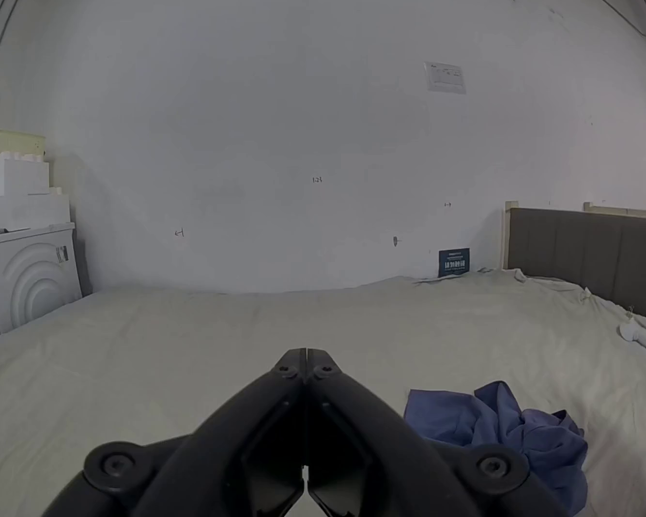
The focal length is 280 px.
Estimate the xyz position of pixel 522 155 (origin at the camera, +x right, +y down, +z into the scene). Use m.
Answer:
(1.105, -0.527, 1.177)

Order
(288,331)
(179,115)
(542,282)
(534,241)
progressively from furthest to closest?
(179,115) > (534,241) > (542,282) > (288,331)

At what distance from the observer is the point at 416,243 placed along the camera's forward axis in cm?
122.8

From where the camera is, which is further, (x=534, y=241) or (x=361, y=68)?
(x=361, y=68)

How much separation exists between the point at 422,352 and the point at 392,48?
1300 millimetres

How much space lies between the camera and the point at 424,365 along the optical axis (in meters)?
0.557

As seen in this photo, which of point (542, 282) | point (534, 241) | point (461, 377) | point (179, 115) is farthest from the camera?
point (179, 115)

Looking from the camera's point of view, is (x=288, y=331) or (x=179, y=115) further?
(x=179, y=115)

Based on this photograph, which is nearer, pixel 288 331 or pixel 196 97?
pixel 288 331

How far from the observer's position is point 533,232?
37.95 inches

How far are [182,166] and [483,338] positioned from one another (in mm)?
1312

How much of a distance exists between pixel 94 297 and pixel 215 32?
1385 mm

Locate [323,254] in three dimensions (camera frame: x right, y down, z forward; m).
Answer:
(0.003, -0.017, 1.208)

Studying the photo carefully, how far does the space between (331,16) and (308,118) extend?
0.578m

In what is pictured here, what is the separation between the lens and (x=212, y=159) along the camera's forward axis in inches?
43.17

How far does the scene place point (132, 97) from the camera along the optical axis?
0.993 metres

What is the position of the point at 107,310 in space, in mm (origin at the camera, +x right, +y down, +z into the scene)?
(-808, 221, 821)

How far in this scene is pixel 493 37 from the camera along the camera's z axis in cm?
102.3

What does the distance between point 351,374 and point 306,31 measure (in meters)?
1.386

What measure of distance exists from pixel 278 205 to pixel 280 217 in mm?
54

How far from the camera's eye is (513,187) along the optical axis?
120.7 cm

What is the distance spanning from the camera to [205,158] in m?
1.093

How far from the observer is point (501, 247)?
49.00 inches
